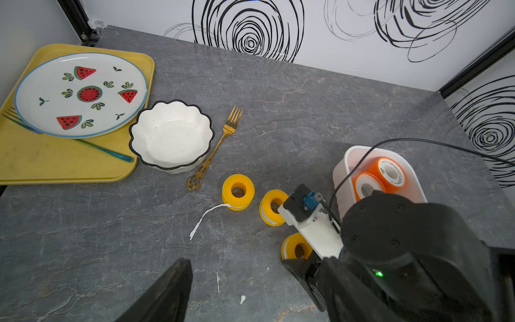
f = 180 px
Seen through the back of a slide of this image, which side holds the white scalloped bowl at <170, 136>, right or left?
right
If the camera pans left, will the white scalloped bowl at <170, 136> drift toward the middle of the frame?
yes
